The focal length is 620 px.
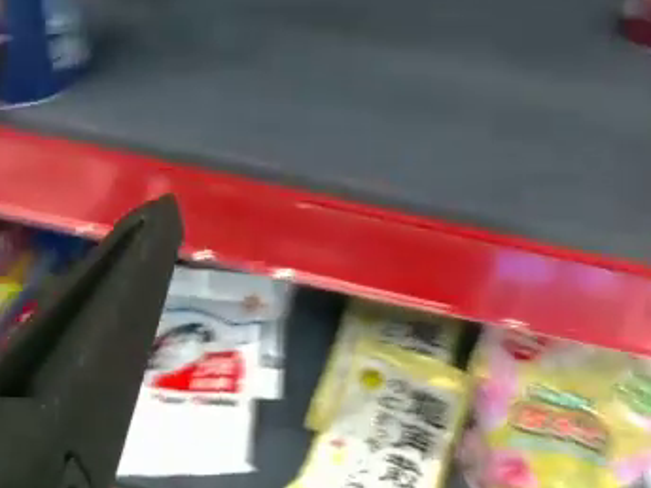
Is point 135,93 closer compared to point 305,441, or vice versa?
point 135,93

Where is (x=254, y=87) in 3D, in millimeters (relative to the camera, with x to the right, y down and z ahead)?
(-34, -77, 311)

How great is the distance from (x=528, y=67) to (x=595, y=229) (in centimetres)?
14.0

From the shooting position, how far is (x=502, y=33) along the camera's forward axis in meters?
0.381

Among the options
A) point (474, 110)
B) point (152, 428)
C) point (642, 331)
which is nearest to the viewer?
point (642, 331)

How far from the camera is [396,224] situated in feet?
0.817

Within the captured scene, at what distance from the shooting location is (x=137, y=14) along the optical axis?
0.362 meters

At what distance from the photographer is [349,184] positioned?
25.9 cm

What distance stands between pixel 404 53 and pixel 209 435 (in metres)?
0.420

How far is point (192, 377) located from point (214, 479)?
100 millimetres

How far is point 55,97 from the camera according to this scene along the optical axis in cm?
29.1

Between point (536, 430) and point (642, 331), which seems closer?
point (642, 331)

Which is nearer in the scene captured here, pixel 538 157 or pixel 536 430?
pixel 538 157

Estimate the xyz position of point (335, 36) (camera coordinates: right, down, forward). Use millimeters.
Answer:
(7, -120, 360)

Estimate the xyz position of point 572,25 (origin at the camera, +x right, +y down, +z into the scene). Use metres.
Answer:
(0.162, -0.143, 0.395)

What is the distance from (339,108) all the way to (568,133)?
114 mm

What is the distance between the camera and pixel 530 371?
500 mm

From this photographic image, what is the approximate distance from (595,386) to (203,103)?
378 millimetres

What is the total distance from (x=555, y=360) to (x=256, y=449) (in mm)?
301

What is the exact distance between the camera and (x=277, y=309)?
2.230 ft

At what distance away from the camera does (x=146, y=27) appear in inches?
13.82

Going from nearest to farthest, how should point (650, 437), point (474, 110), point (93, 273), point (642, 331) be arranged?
point (93, 273)
point (642, 331)
point (474, 110)
point (650, 437)

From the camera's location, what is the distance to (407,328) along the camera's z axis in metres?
0.693
